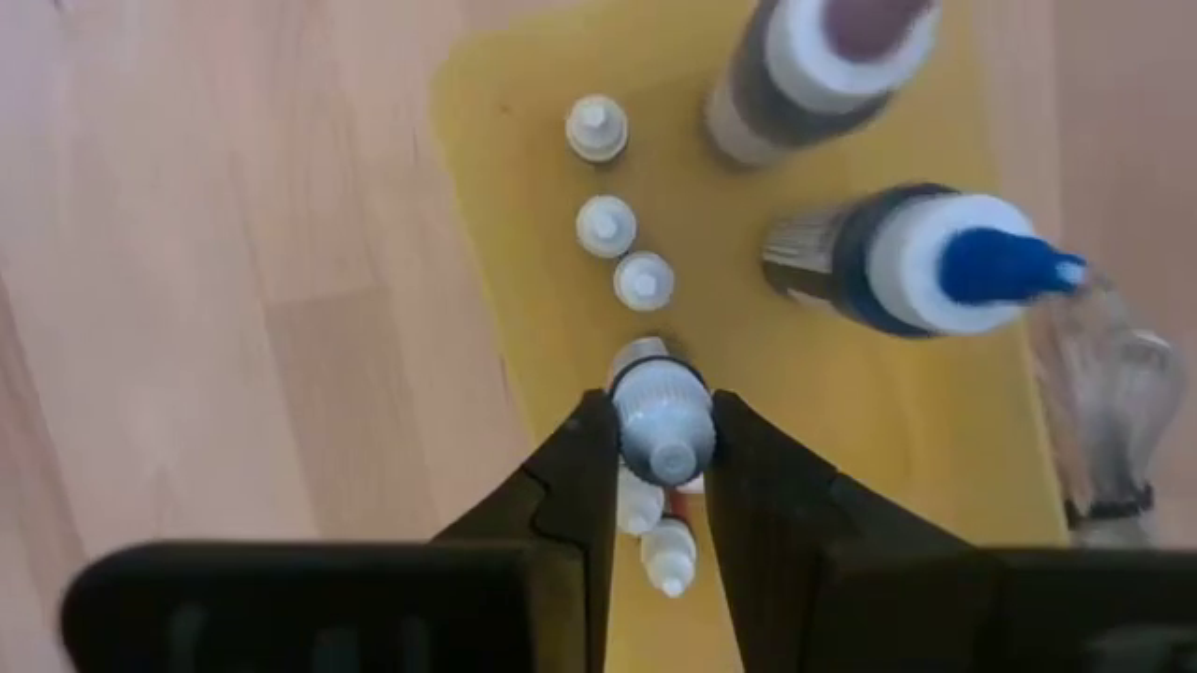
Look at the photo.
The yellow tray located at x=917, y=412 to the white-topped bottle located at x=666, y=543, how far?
approx. 10.8 cm
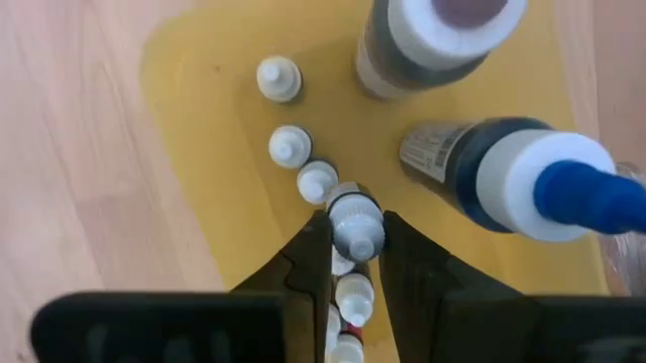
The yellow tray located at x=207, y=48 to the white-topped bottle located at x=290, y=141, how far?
approx. 8.1 cm
